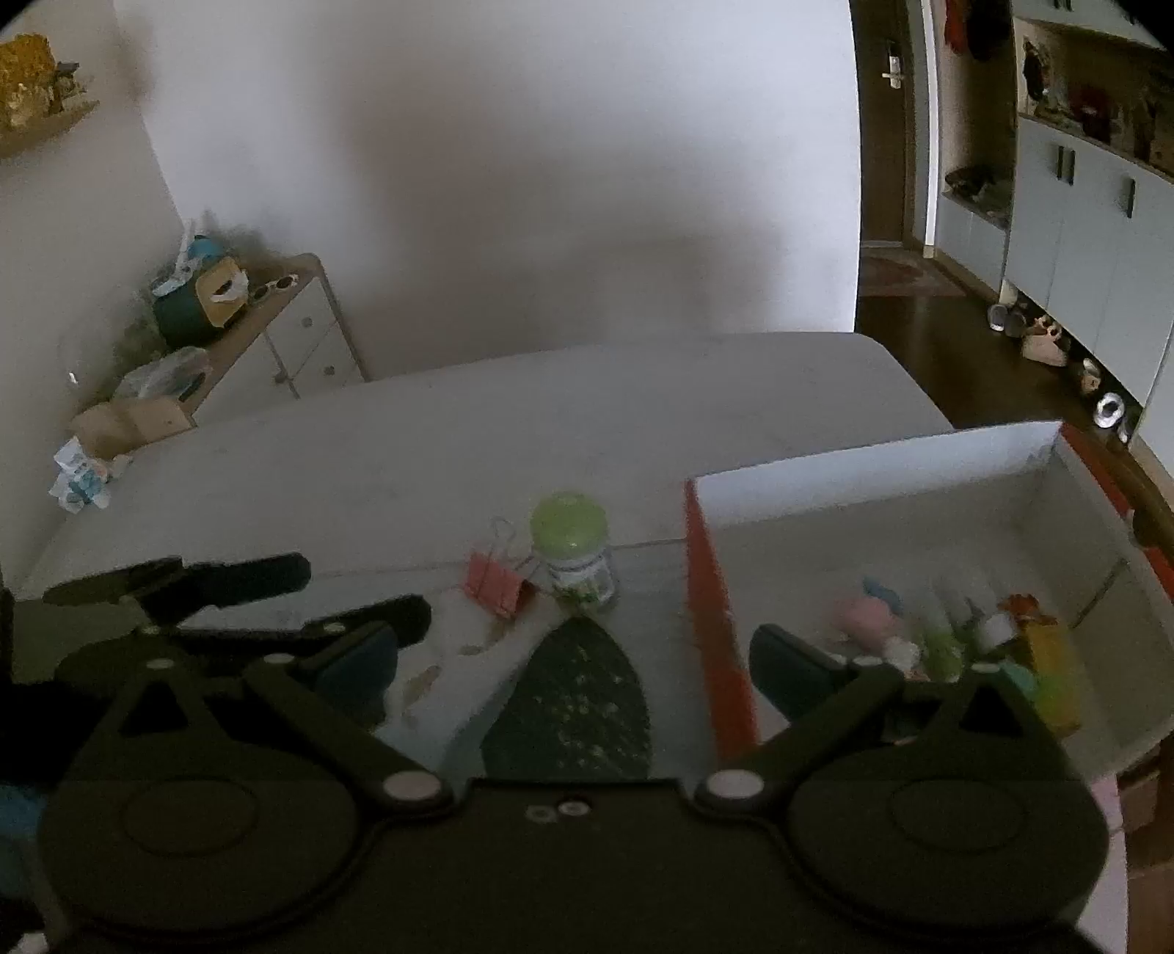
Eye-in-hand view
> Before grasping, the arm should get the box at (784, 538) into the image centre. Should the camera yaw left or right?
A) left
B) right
B
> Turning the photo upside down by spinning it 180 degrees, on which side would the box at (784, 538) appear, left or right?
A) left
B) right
A
